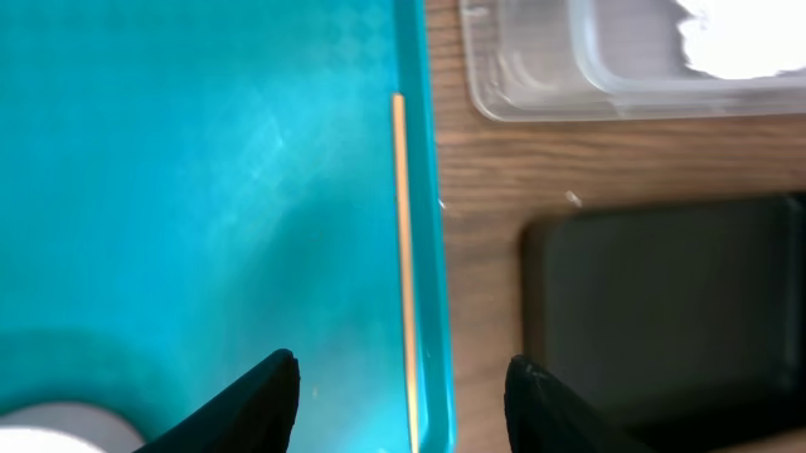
Query: Hey, the gripper's getting a bit close to the teal tray @ (x=199, y=220) — which way should it scoot sideways to line up?
[A] left
[B] right
Result: [A]
Query: what side of the white tissue @ (x=743, y=33) is the gripper on, horizontally speaking, in this image?
[A] right
[B] left
Result: [B]
Query: Across the image, toward the wooden stick @ (x=398, y=101), which way does the teal tray @ (x=199, y=220) need to go? Left or right?
[A] left
[B] right
Result: [B]
